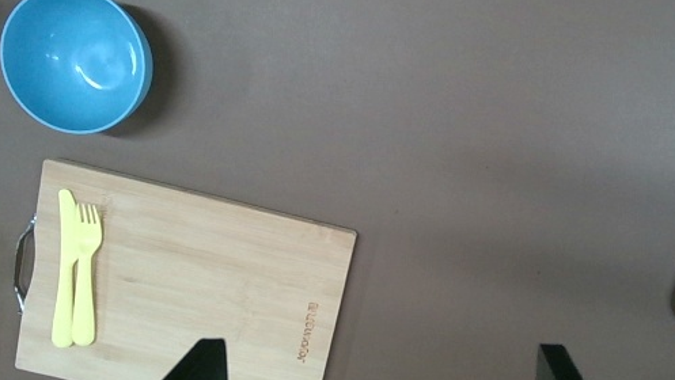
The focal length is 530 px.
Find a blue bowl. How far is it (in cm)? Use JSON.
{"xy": [75, 52], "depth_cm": 51.0}
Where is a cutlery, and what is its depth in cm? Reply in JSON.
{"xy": [90, 235], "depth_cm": 53.8}
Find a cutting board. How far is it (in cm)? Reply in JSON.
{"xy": [192, 266], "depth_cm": 54.7}
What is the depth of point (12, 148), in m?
0.54
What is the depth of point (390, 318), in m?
0.57
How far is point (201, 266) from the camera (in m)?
0.55
